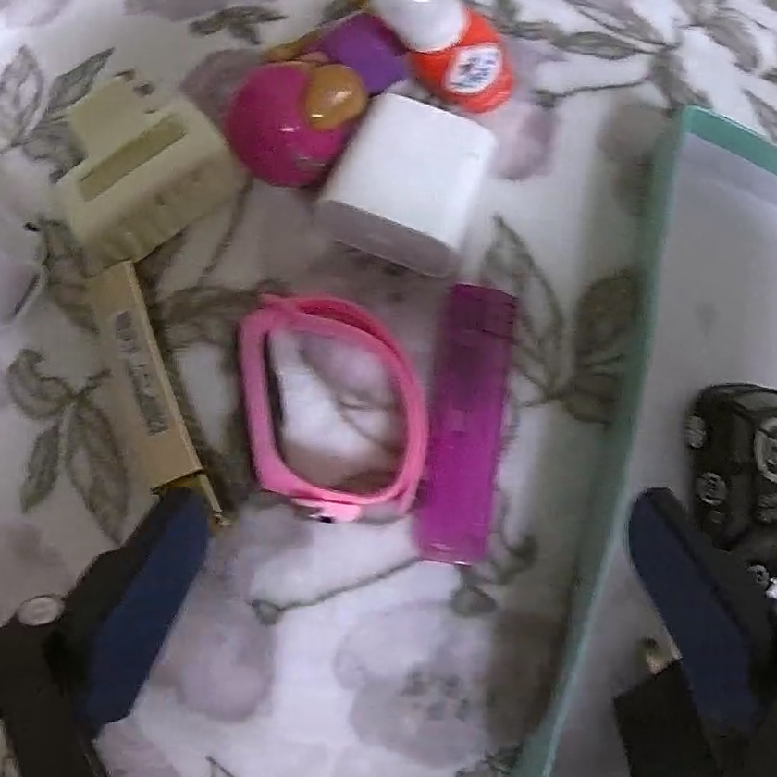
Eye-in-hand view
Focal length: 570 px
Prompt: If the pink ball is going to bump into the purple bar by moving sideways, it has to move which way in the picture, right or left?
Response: right

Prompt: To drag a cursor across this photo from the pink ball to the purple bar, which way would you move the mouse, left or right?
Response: right

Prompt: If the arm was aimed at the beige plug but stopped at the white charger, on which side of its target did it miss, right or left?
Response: right

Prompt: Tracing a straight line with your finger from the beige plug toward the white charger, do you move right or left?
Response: right

